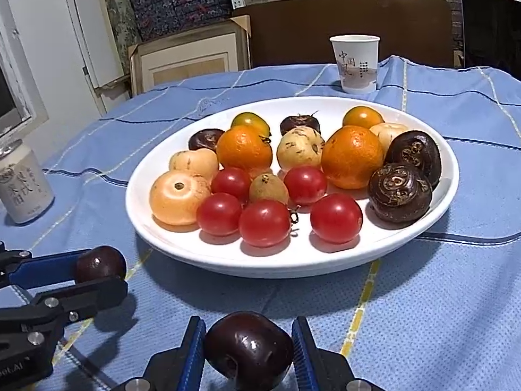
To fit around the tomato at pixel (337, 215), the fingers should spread 3 centimeters.
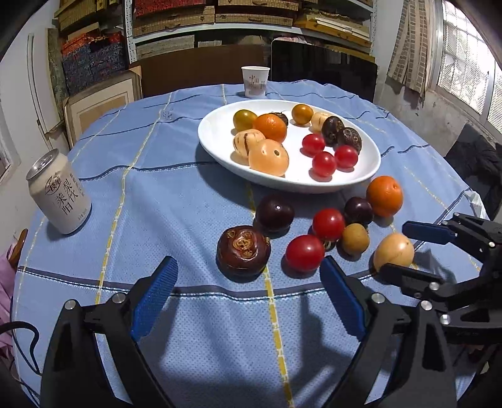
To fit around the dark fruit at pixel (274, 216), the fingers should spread 3 centimeters.
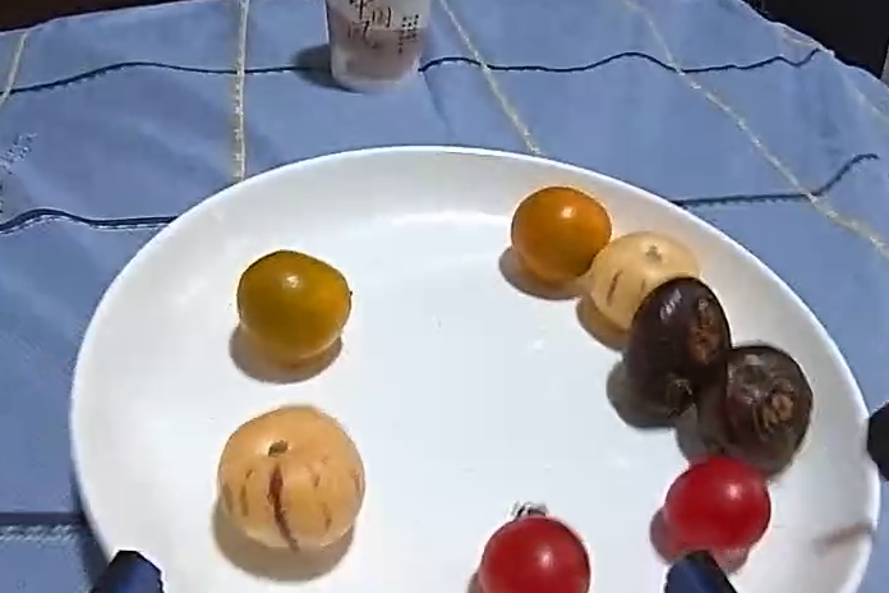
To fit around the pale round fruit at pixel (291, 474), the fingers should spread 4 centimeters.
